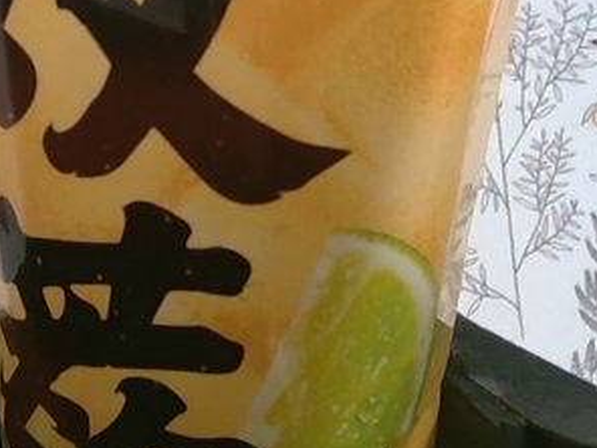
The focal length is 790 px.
What depth would a depth sensor at the camera report for the spot at pixel <5, 87>? 7 cm
Please compare the spot at pixel <105, 27> and the spot at pixel <285, 440> and say which is nearer to the camera. The spot at pixel <105, 27>
Give the 3D distance separating the spot at pixel <5, 87> and the spot at pixel <105, 27>. 1 cm
Estimate depth: the spot at pixel <128, 75>. 6 cm
